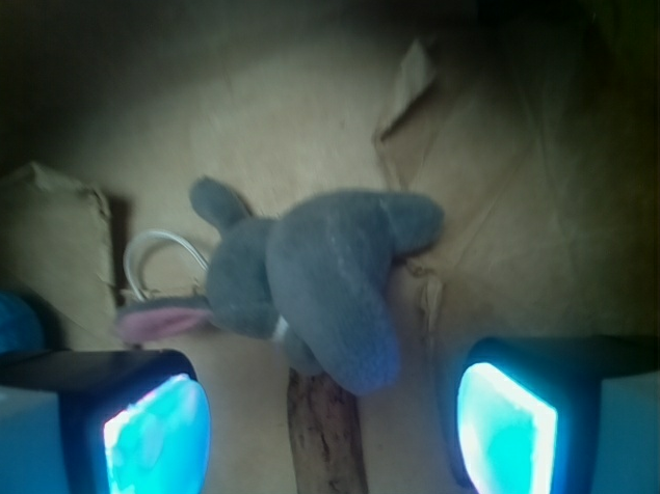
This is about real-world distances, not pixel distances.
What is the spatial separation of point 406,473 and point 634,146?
125mm

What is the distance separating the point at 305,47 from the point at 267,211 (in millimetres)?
58

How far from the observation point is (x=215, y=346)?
117mm

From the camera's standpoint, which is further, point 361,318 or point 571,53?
point 571,53

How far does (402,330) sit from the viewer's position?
4.48 inches

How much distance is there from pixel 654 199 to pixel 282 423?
0.453 ft

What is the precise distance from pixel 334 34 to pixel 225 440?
14.6 cm

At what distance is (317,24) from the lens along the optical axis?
11.4 cm

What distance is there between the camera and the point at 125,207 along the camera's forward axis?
12.0cm

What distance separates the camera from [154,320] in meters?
0.089

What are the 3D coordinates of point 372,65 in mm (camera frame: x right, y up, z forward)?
(15, 62, 116)

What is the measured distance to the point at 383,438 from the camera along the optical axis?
113 millimetres

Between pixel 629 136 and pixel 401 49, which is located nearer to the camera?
pixel 629 136

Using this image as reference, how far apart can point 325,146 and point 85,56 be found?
0.089 m

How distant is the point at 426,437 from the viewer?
0.370 ft

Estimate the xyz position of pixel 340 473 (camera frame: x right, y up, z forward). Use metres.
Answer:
(0.004, -0.074, 0.107)

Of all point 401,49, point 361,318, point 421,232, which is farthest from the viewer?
point 401,49

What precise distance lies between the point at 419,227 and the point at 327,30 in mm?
76

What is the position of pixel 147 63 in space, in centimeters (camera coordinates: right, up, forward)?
(-6.4, 6.5, 11.4)

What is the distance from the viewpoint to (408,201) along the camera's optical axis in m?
0.093

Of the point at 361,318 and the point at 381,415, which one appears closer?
the point at 361,318

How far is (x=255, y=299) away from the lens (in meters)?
0.089

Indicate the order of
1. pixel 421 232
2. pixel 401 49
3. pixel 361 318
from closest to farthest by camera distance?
pixel 361 318, pixel 421 232, pixel 401 49
